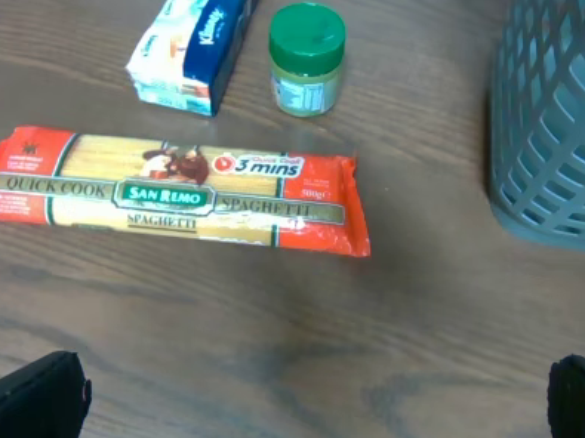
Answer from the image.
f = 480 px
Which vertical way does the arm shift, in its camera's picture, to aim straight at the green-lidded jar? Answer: Up, toward the green-lidded jar.
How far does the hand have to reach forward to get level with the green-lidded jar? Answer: 360 mm.
